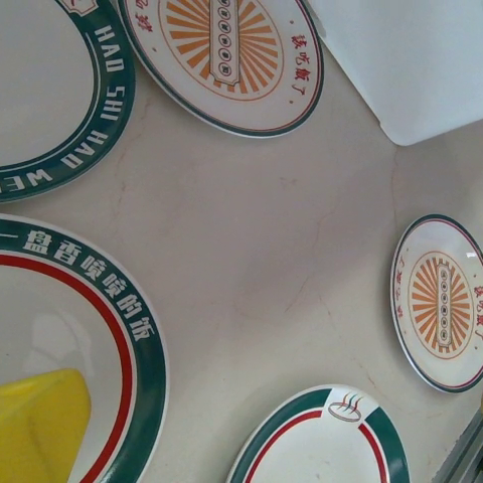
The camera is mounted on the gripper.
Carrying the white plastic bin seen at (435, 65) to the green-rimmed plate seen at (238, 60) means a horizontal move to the left in the frame.
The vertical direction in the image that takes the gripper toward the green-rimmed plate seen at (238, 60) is up.
